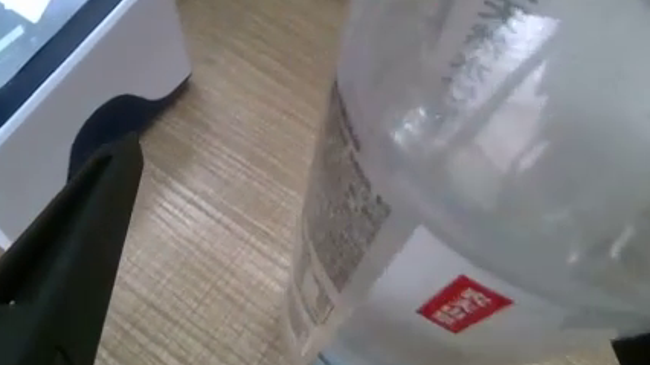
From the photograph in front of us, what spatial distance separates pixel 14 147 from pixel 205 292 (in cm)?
8.4

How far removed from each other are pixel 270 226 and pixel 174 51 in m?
0.083

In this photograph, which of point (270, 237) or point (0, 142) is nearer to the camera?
point (0, 142)

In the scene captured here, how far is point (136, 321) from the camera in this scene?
0.182 metres

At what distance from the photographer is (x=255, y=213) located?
20.6 cm

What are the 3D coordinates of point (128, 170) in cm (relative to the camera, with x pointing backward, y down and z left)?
(-11.0, -0.3, 4.4)

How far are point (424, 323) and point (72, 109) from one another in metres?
0.146

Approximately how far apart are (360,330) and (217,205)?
0.133m

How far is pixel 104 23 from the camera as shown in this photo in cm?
16.1

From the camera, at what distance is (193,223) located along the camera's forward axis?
20.0cm

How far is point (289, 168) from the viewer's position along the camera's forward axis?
21.6cm

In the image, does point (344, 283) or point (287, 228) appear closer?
point (344, 283)

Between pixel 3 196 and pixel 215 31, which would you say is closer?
pixel 3 196

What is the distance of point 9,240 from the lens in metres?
0.171

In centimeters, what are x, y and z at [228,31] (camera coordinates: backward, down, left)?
(-24.3, -7.5, 4.8)

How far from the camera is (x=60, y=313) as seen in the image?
0.249 ft

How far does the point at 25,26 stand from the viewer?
160 millimetres
